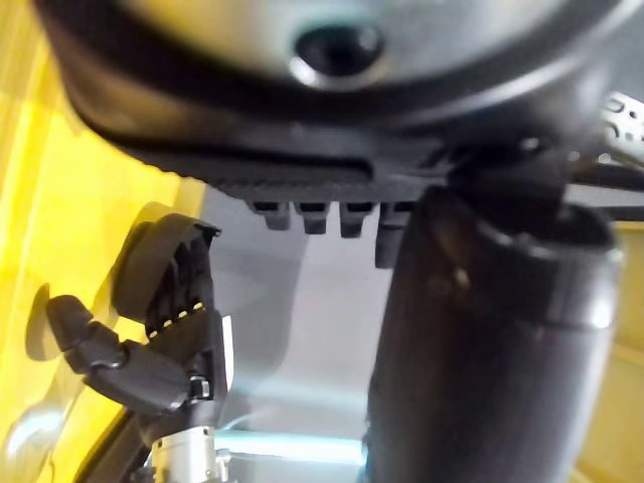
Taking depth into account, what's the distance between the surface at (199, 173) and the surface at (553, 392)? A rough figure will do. 0.07 m
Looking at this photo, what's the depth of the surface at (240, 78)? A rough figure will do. 0.04 m
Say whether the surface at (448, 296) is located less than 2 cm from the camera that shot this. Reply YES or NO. NO
